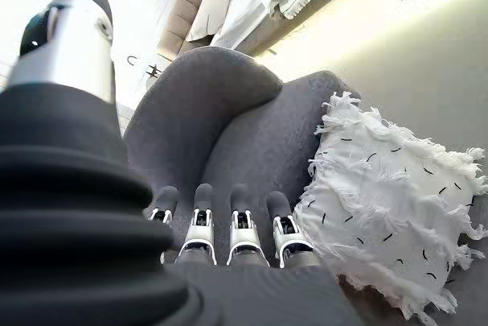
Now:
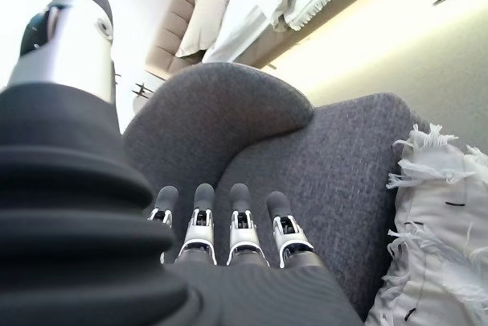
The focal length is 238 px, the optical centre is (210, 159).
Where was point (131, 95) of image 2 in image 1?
[145, 76]
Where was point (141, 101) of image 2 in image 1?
[152, 80]
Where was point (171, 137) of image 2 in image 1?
[176, 108]
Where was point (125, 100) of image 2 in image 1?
[140, 80]
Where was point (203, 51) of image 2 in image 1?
[211, 36]
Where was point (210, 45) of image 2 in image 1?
[217, 30]
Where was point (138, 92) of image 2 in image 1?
[151, 73]
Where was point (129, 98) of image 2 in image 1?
[143, 78]
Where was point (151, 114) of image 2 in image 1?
[161, 89]
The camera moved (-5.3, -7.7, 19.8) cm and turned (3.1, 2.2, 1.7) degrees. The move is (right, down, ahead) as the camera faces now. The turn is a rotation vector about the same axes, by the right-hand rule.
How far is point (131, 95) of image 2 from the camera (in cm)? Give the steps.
Match in image 1: (145, 76)
Lens distortion: small
Without the rotation = (145, 76) rotated by (-3.1, -2.2, -1.7) degrees = (134, 91)
Disparity in y = 91 - 95 = -4 px, too small to triangulate
Depth by eye: about 185.2 cm
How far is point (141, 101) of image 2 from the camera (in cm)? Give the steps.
Match in image 1: (152, 80)
Lens distortion: small
Without the rotation = (152, 80) rotated by (-3.1, -2.2, -1.7) degrees = (141, 95)
Disparity in y = 95 - 101 = -6 px, too small to triangulate
Depth by eye: about 188.8 cm
